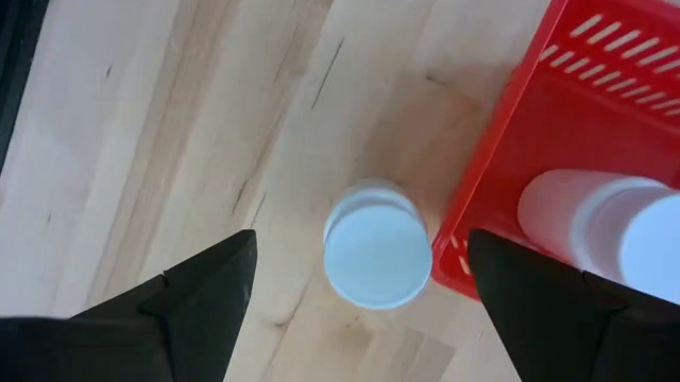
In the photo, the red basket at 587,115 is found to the right of the gripper.
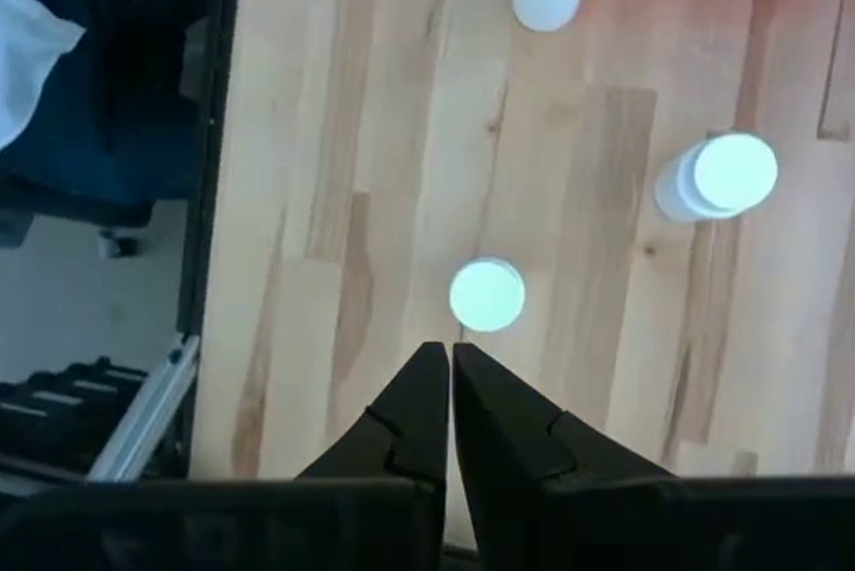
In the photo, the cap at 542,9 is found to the right of the gripper.
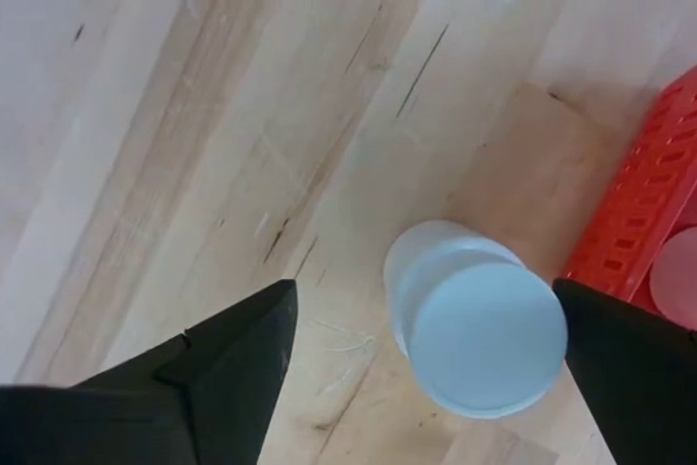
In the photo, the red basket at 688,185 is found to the right of the gripper.
